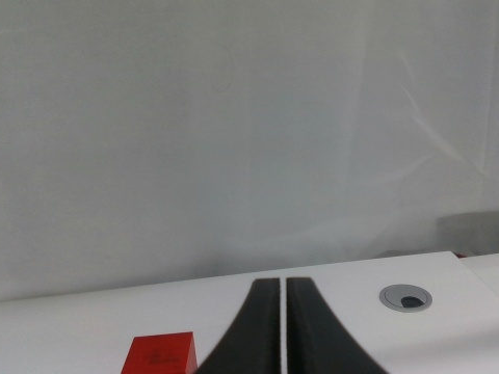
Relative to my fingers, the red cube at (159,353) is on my left.
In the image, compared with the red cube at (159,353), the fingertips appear higher.
